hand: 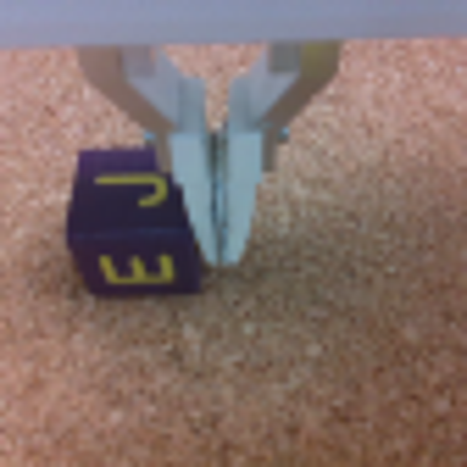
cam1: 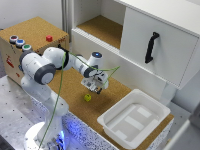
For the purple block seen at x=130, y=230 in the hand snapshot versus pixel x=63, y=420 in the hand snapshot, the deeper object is the purple block seen at x=130, y=230 in the hand snapshot.
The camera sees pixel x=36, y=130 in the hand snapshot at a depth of 24 cm.
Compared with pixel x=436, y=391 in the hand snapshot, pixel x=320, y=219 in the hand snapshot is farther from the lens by 4 cm.
